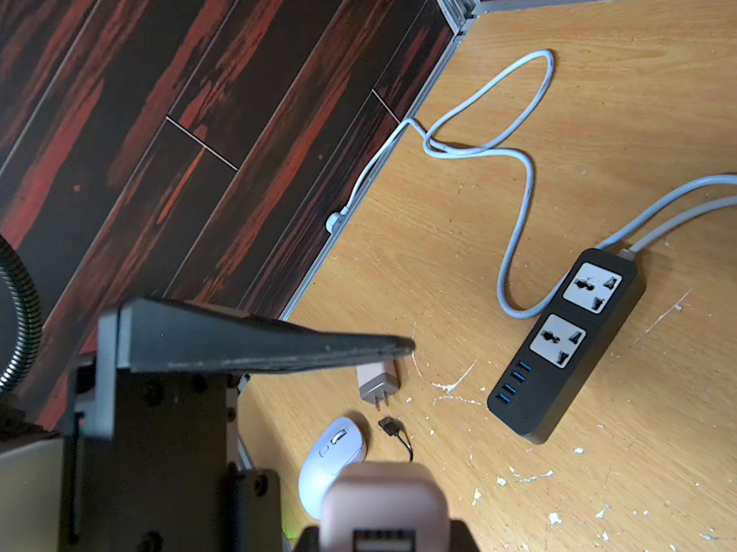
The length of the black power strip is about sixteen centimetres.
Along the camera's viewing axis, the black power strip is thirty-four centimetres out.
